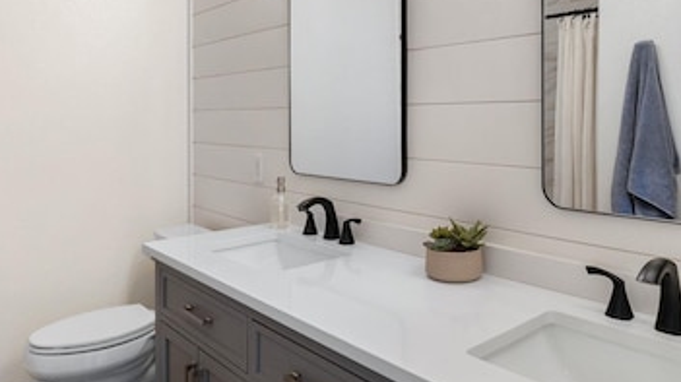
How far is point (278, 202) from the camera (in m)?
2.098
